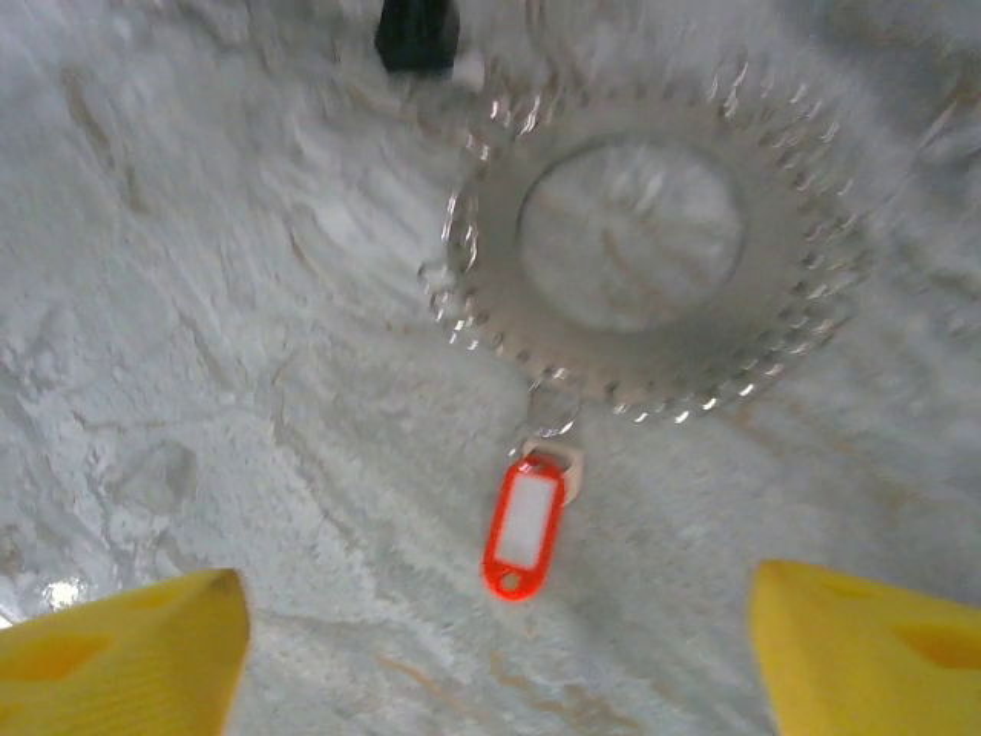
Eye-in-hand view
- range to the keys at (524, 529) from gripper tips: 0.11 m
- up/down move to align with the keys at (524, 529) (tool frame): down: 0.07 m
